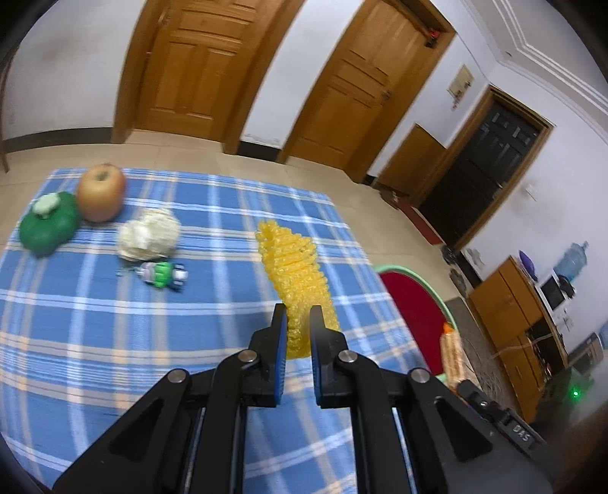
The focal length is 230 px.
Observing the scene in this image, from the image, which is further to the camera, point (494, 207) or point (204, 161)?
point (494, 207)

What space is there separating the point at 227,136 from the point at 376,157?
142.1cm

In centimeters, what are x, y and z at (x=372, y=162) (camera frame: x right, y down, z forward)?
(70.6, -89.4, 215.2)

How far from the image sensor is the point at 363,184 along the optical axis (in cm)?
238.8

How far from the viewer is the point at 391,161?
7.300 ft

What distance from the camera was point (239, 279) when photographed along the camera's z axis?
246 mm

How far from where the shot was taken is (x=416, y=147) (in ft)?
7.00

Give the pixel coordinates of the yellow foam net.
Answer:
(295, 274)

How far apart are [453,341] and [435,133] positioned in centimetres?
268.4

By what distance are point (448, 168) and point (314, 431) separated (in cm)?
312.5

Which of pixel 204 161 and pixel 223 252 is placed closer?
pixel 223 252

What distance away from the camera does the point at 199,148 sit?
1.50 metres

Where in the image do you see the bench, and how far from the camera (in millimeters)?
[114,342], 138 millimeters

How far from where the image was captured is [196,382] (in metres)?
0.06

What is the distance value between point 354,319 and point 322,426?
0.461 feet

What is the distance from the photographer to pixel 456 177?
7.539 feet

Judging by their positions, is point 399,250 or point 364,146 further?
point 364,146

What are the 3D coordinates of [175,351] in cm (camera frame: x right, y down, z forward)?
(-10.6, 8.4, 16.3)

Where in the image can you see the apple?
(101,192)

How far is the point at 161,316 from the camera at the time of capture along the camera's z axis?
178 mm
